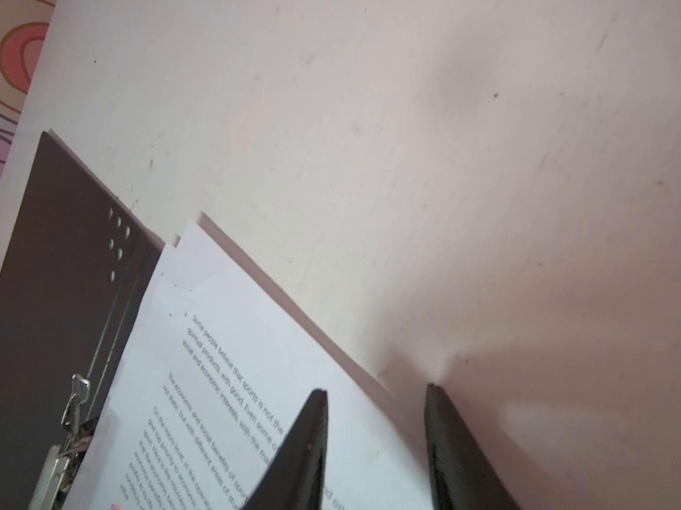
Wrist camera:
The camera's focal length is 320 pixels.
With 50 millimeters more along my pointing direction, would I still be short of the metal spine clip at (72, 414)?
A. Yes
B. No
A

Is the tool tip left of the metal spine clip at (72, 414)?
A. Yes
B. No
B

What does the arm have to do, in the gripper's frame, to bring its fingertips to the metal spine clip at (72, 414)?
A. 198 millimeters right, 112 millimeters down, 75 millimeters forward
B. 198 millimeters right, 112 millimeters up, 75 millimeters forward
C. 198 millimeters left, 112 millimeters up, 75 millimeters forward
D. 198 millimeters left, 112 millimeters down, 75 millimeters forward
D

